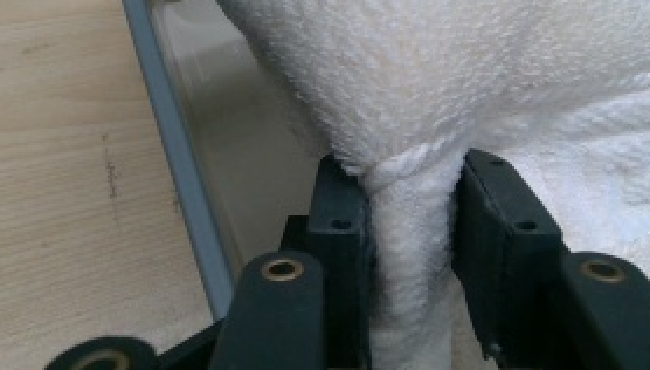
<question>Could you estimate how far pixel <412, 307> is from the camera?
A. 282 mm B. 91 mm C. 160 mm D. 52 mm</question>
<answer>B</answer>
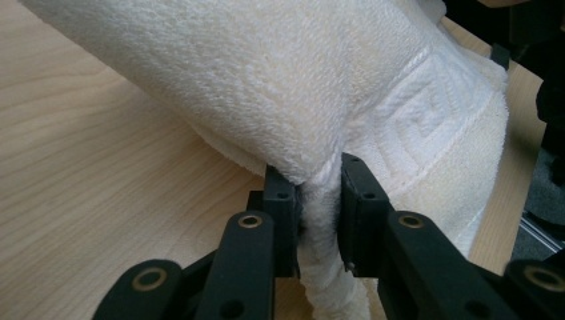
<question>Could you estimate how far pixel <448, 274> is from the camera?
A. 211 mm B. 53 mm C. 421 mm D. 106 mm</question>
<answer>B</answer>
